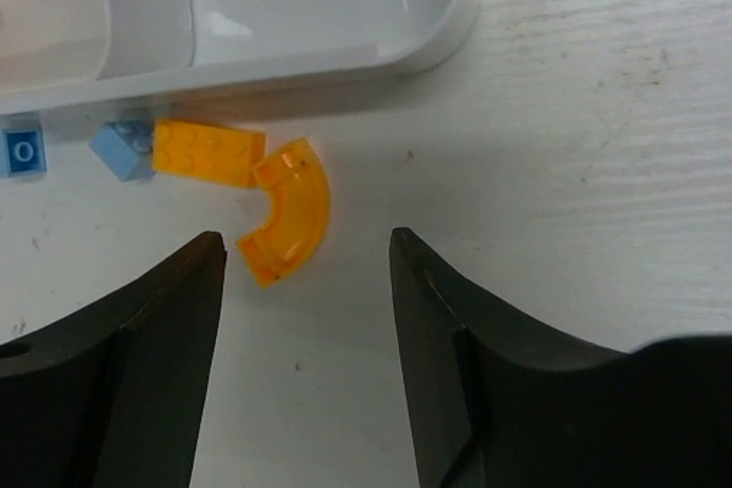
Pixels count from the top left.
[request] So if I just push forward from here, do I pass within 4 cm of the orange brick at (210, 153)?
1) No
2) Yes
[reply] 2
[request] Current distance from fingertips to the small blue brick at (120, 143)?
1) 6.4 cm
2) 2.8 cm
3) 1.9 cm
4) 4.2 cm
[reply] 1
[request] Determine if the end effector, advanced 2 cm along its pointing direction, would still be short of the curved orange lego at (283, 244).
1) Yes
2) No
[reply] 2
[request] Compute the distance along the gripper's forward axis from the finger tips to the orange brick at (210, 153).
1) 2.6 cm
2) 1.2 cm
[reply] 1
